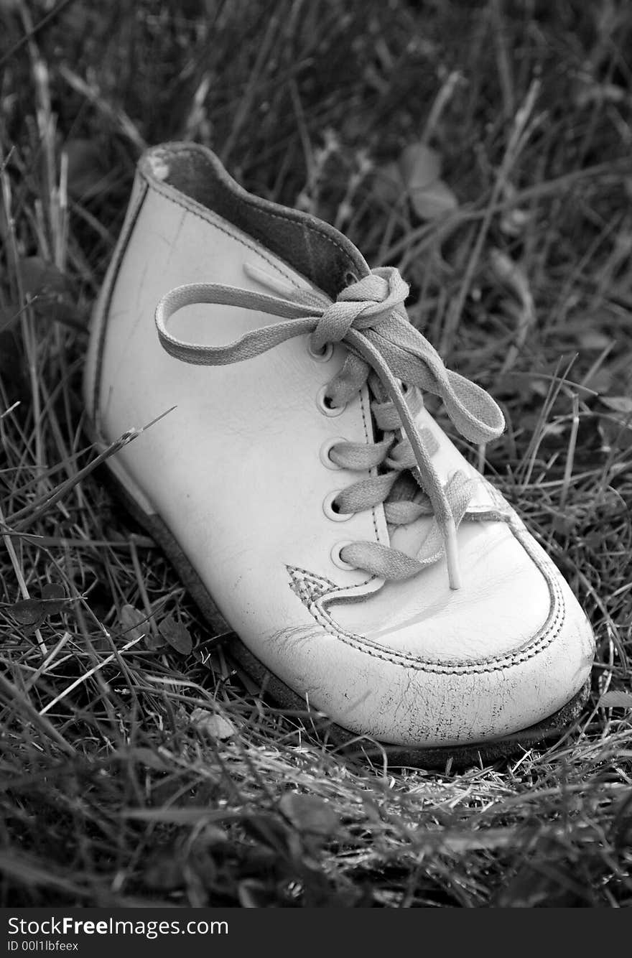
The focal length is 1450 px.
* **gripper opening for the white baby shoe at (x=324, y=474) (inches):** 2.6
* **the shoe sole at (x=322, y=722) camera range (inches):** 10.4
* **the white baby shoe at (x=324, y=474) actual length (inches):** 5.0
* **the lace aglet at (x=452, y=555) width, estimated (inches):** 0.1
